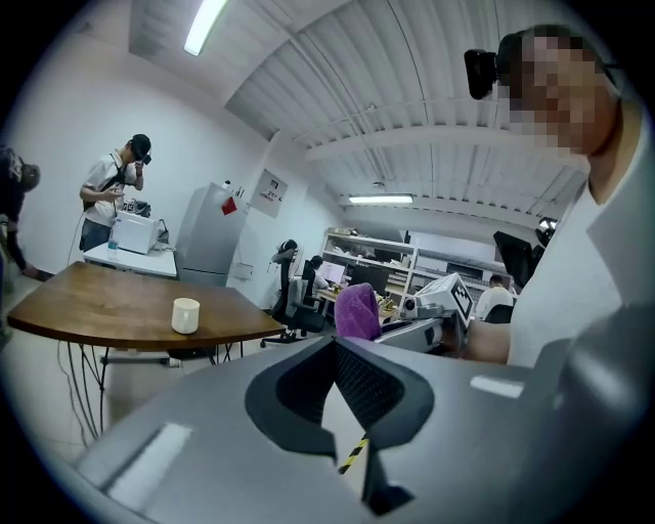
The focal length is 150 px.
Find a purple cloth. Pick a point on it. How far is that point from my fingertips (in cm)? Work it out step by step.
Where the fingertips would meet: at (341, 332), depth ≈ 11.0 cm
Purple cloth: at (355, 306), depth ≈ 15.7 cm
Ahead = object depth − fingertip depth = 15.7 − 11.0 = 4.7 cm
Right of the fingertips ≈ 1.8 cm
Down from the fingertips ≈ -0.6 cm
Straight-line distance = √(ahead² + right² + down²) = √(4.7² + 1.8² + (-0.6)²) = 5.1 cm
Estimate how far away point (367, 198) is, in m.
2.80
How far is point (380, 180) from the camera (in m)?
2.76
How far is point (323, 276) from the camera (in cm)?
321.4
